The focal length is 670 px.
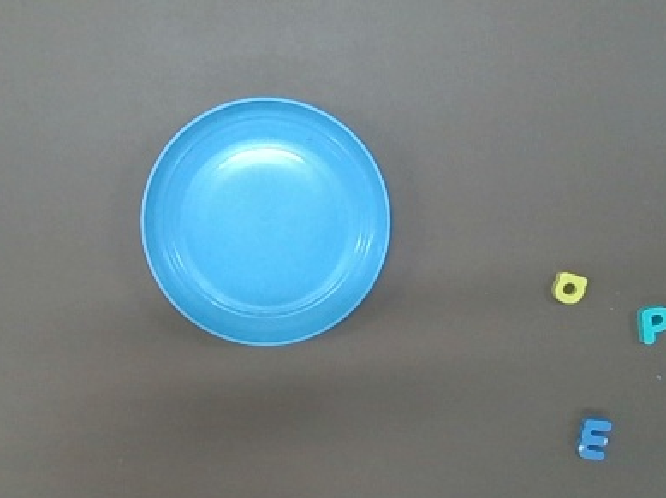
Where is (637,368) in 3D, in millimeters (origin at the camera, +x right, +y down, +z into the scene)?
(260, 104, 596)

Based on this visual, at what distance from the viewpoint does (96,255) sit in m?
0.540

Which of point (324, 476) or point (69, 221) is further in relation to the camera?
point (324, 476)

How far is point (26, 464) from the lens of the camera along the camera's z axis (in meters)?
0.556

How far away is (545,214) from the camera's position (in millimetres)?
571

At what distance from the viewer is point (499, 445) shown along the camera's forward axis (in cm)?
59.4

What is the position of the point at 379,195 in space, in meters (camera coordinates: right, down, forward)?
(0.035, -0.041, 0.534)

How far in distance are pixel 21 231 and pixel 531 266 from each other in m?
0.428

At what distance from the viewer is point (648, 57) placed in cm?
56.3

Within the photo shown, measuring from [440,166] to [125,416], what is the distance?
34.2 cm

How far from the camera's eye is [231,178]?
21.14 inches

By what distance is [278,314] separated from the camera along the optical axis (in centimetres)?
54.9

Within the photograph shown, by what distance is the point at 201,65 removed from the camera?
1.736 ft

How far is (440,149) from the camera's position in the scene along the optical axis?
0.556m

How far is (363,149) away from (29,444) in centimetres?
38.5

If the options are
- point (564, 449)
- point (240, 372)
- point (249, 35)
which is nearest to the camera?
point (249, 35)

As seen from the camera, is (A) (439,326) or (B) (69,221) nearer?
(B) (69,221)

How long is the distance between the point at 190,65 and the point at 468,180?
243 mm

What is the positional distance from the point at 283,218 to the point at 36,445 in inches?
11.72

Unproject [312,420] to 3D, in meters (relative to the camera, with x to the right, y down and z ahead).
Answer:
(-0.019, 0.150, 0.575)

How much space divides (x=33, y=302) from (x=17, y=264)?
0.113ft

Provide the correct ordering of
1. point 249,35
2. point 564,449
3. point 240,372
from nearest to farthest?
1. point 249,35
2. point 240,372
3. point 564,449

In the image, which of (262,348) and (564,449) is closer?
(262,348)
